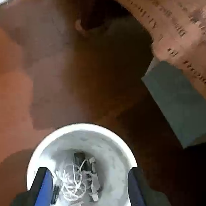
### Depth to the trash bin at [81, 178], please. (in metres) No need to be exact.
0.49 m

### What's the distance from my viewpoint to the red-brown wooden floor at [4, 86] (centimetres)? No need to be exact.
54 cm

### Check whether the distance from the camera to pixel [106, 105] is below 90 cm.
yep

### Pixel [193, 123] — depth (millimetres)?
547 mm

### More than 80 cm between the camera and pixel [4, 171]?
nope

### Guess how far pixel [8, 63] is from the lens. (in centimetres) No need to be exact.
57 cm

